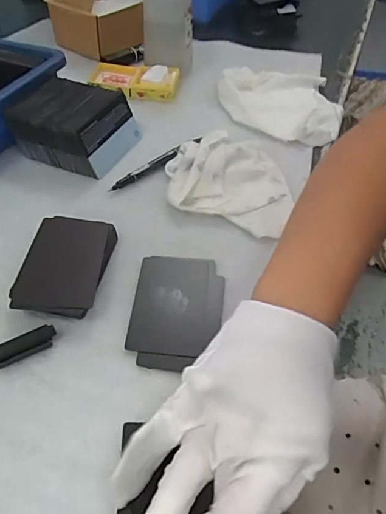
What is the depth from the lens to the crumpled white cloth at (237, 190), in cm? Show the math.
Opposite edges: (166, 163), (292, 208)
Physical size parallel to the image plane ≈ 12.7 cm
Apparent size = √((292 − 166)² + (208 − 163)²) = 134 px
Focal length ≈ 450 px
Depth = focal length × physical size / apparent size = 450 × 12.7 / 134 = 42.6 cm
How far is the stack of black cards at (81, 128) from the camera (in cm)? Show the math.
Opposite edges: (8, 108), (136, 142)
Physical size parallel to the image plane ≈ 13.8 cm
Apparent size = √((136 − 8)² + (142 − 108)²) = 132 px
Depth = focal length × physical size / apparent size = 450 × 13.8 / 132 = 47.0 cm
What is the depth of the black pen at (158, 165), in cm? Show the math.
Opposite edges: (109, 190), (201, 138)
Physical size parallel to the image plane ≈ 10.7 cm
Apparent size = √((201 − 109)² + (190 − 138)²) = 106 px
Depth = focal length × physical size / apparent size = 450 × 10.7 / 106 = 45.4 cm
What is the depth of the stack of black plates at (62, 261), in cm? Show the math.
Opposite edges: (82, 219), (46, 313)
Physical size parallel to the image plane ≈ 7.9 cm
Apparent size = √((82 − 46)² + (313 − 219)²) = 101 px
Depth = focal length × physical size / apparent size = 450 × 7.9 / 101 = 35.2 cm
